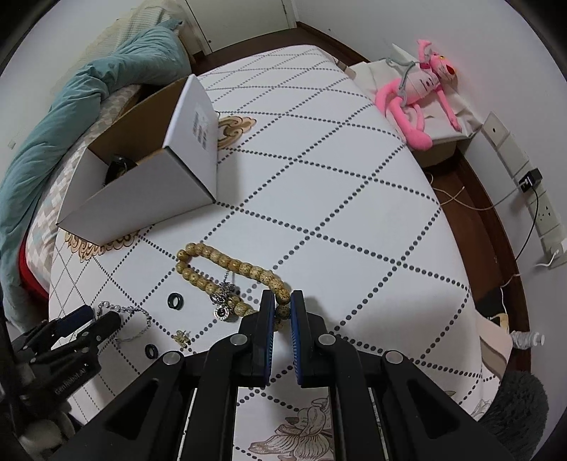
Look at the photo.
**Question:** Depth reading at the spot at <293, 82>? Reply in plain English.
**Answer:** 8.6 inches, roughly.

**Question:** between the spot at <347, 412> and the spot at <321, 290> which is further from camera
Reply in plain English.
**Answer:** The spot at <321, 290> is the farther one.

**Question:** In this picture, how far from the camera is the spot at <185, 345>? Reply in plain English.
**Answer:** Depth: 5.4 inches.

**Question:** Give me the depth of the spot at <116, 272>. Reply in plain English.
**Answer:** Around 7.0 inches.

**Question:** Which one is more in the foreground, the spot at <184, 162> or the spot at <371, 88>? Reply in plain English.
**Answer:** Looks like the spot at <184, 162>.

